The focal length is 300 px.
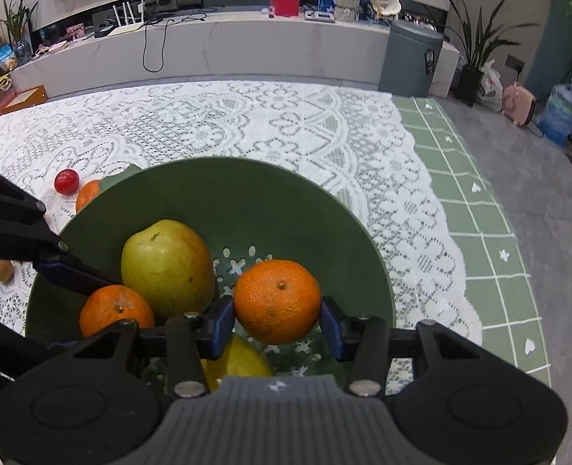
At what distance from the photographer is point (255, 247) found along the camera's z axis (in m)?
0.234

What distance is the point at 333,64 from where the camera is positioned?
1326mm

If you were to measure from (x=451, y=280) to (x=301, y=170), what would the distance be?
0.188 metres

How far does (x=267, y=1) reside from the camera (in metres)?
1.307

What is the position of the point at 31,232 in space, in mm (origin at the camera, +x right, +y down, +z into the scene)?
(-122, 0, 105)

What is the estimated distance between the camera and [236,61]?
1.328 meters

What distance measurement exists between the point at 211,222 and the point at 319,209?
0.086 m

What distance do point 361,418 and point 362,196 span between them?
0.266m

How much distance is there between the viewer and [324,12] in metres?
1.264

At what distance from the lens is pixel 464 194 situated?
30.7 centimetres

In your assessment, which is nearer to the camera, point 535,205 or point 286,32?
point 535,205

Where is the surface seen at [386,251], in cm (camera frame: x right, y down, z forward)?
(8.8, 1.7, 25.4)

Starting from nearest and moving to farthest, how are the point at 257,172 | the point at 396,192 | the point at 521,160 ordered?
the point at 257,172, the point at 396,192, the point at 521,160

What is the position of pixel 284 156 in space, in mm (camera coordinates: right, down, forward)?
(-2, -84, 326)

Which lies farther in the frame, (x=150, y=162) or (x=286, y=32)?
(x=286, y=32)

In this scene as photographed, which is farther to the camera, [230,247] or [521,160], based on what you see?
[521,160]

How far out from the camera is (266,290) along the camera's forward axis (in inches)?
5.34

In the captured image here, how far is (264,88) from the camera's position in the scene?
1.418 ft

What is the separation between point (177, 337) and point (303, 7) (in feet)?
5.787

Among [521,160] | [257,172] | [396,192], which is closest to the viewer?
[257,172]

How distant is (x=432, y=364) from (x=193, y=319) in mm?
80

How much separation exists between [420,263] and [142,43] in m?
1.648

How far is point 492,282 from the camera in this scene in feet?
0.775
